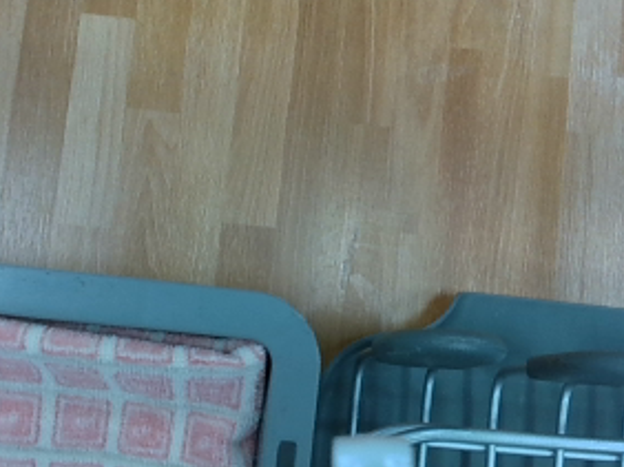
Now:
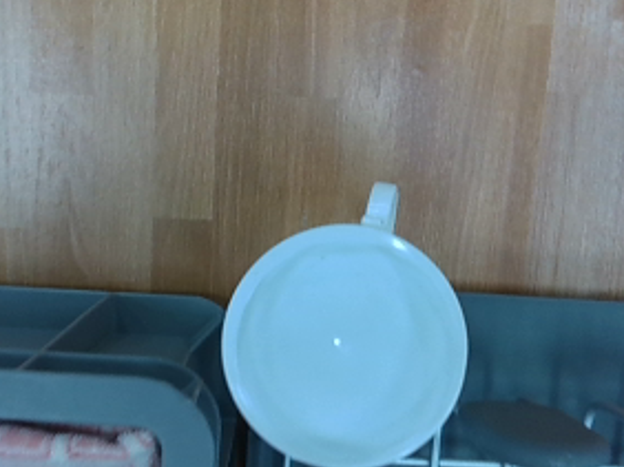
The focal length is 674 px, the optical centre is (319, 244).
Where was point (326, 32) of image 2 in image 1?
[382, 72]
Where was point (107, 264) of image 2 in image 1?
[176, 264]
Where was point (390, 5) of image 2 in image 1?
[435, 54]
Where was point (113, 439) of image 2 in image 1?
[228, 352]
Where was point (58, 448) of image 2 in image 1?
[180, 355]
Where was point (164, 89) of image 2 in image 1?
[242, 112]
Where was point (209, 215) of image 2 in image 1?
[272, 223]
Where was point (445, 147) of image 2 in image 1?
[482, 173]
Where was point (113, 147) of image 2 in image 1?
[192, 158]
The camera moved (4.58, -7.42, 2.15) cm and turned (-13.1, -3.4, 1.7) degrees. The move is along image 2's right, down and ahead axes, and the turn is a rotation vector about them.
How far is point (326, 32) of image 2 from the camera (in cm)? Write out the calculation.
In image 1: (382, 72)
Lens distortion: small
Without the rotation = (382, 72) rotated by (13.1, 3.4, -1.7) degrees = (422, -110)
Parallax in y = -110 - 32 = -142 px
Pixels from centre = -110 - 244 = -354 px
Depth = (focal length * move down - pixels from centre * move ahead) / parallax = (674 * (-7.42) - (-354) * 2.15) / (-142) = (-5001.08 - (-761.1)) / (-142) = -4239.98 / (-142) = 29.9 cm
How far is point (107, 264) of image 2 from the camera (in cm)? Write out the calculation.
In image 1: (176, 264)
Lens distortion: small
Without the rotation = (176, 264) rotated by (13.1, 3.4, -1.7) degrees = (214, 112)
Parallax in y = 112 - 264 = -152 px
Pixels from centre = 112 - 244 = -132 px
Depth = (focal length * move down - pixels from centre * move ahead) / parallax = (674 * (-7.42) - (-132) * 2.15) / (-152) = (-5001.08 - (-283.8)) / (-152) = -4717.28 / (-152) = 31.0 cm
